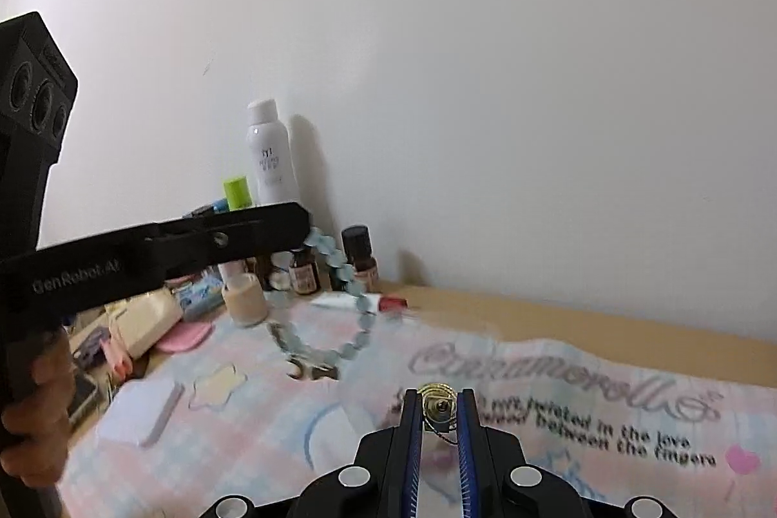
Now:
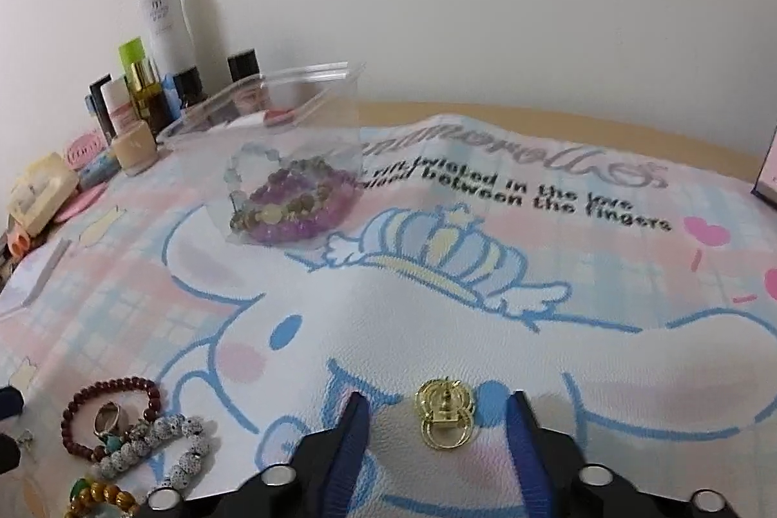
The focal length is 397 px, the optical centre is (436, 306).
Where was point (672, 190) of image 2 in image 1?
[723, 421]
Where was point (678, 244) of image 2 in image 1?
[718, 477]
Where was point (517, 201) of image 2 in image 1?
[604, 445]
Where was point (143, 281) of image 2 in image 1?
[291, 477]
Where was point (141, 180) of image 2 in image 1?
[252, 339]
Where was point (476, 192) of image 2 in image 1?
[575, 437]
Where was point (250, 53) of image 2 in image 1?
[364, 233]
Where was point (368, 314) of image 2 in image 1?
out of view
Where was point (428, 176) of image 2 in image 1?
[540, 422]
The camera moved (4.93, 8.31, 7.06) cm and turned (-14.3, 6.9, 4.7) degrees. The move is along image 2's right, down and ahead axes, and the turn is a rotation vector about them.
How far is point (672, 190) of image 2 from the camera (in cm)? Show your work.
Same point in image 1: (723, 421)
Lens distortion: too large to triangulate
Estimated depth ≈ 21.8 cm
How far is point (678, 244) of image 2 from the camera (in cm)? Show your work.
Same point in image 1: (718, 477)
Lens distortion: too large to triangulate
Estimated depth ≈ 18.5 cm
